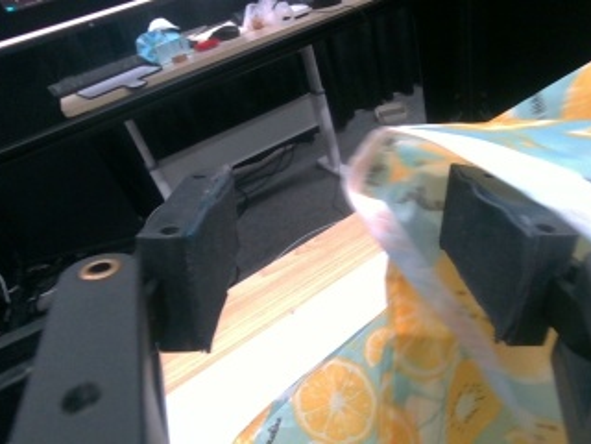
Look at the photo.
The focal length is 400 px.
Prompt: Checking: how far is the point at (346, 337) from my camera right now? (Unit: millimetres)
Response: approx. 315mm

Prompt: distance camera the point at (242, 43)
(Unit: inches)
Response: approx. 43.1in

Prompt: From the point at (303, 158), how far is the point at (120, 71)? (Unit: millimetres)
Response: approx. 1075mm

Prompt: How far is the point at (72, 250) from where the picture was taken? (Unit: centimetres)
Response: approx. 168.5cm

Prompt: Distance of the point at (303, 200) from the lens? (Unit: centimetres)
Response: approx. 176.9cm

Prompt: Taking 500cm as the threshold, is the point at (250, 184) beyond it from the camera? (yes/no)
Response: no

